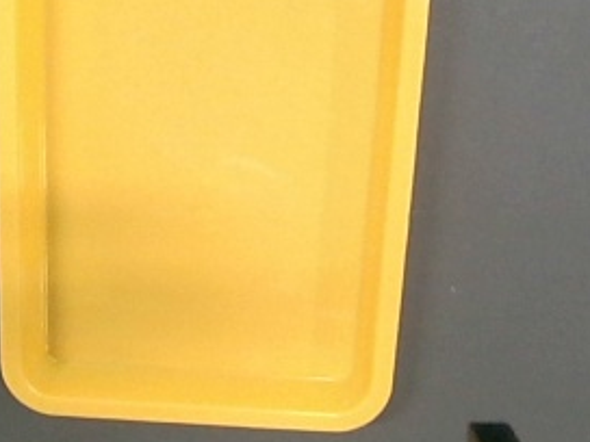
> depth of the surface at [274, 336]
approximately 596 millimetres
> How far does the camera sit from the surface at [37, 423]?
approximately 617 millimetres
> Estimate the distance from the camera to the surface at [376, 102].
approximately 545 millimetres
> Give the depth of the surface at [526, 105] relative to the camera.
approximately 549 millimetres
